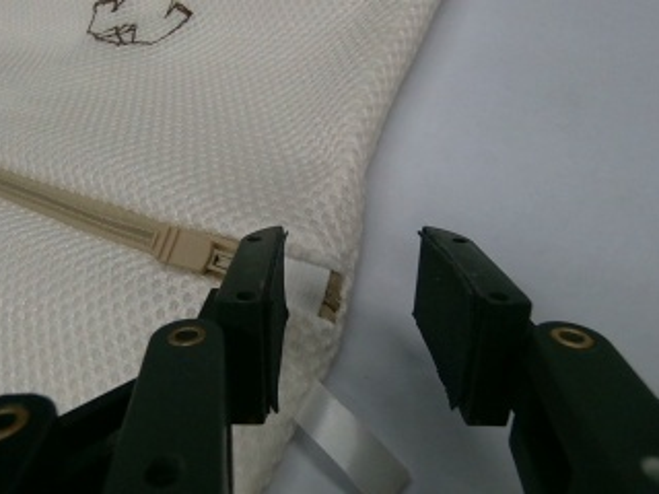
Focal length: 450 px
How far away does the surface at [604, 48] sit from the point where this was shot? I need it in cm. Approx. 16.4 centimetres.
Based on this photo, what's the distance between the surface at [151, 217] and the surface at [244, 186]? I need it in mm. Approx. 31 millimetres.
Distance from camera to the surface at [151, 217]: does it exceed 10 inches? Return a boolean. False
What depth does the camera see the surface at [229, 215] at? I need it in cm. Approx. 13.0 centimetres.
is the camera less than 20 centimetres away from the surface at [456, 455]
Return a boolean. True
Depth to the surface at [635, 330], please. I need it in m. Approx. 0.115 metres.
